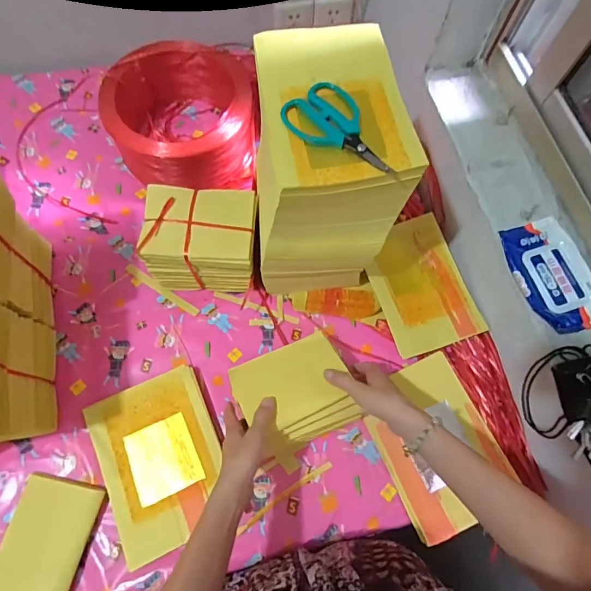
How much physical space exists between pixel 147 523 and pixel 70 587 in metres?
0.122

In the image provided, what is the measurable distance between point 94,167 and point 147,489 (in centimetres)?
58.9

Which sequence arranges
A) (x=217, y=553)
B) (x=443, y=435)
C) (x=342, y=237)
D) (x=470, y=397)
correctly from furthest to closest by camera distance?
1. (x=470, y=397)
2. (x=342, y=237)
3. (x=443, y=435)
4. (x=217, y=553)

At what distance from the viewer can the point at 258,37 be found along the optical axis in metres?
0.515

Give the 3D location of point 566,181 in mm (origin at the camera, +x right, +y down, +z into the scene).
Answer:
(395, -166, 595)

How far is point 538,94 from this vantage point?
24.73 inches

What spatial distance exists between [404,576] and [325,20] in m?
1.030

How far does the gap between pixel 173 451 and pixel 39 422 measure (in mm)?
192

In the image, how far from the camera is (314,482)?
0.600m

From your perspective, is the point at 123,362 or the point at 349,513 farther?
the point at 123,362

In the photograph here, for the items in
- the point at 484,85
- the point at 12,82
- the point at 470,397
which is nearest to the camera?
the point at 470,397

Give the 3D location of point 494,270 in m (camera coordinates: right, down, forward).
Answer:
(0.308, -0.038, 0.631)

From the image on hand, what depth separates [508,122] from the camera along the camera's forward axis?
704mm

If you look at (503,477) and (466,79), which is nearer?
(503,477)

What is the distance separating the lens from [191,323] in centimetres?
68.7

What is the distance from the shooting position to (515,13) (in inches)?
26.24

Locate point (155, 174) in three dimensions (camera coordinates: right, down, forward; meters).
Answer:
(-0.266, -0.229, 0.773)

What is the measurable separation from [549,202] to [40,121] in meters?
0.942

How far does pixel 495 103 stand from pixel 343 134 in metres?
0.424

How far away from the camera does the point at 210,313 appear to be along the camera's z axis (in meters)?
0.694

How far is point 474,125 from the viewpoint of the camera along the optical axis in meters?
0.688

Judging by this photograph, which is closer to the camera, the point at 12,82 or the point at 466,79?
the point at 466,79

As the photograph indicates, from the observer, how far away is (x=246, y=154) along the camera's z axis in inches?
31.12
